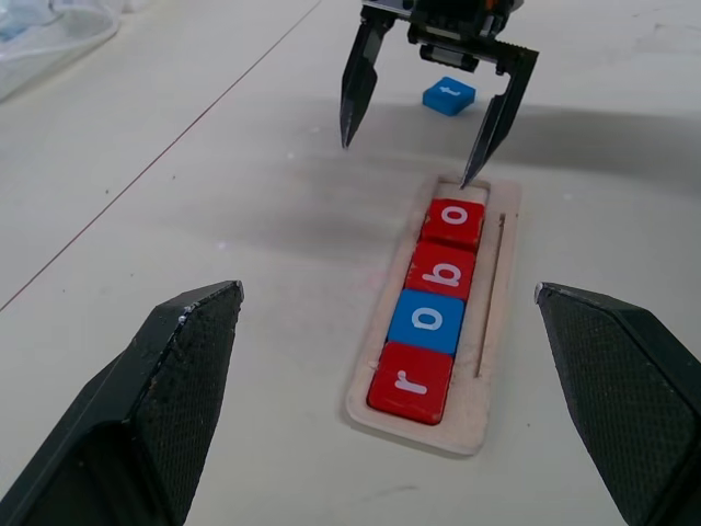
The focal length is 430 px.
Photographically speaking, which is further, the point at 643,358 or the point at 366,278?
the point at 366,278

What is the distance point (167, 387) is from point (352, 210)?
192 mm

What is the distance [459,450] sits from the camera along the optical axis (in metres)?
0.16

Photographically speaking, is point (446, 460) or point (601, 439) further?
point (446, 460)

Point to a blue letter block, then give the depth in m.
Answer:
(448, 94), 0.310 m

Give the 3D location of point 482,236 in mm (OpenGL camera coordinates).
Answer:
(71, 16, -231)

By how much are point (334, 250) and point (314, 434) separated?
0.317 ft

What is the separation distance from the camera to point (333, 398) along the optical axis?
0.582ft

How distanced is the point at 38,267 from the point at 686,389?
28.3 cm

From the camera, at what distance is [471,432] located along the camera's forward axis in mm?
164

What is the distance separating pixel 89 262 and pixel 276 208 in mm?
108

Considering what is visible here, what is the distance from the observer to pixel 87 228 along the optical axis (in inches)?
10.07

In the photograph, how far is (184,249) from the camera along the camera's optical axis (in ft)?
0.78

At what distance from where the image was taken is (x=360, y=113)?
258 mm

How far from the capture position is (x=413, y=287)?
20.8 cm

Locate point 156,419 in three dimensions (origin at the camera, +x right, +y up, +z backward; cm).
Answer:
(-2.8, -2.2, -6.2)

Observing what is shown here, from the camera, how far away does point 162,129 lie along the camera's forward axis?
31.7cm

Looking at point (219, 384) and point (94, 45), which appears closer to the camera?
point (219, 384)
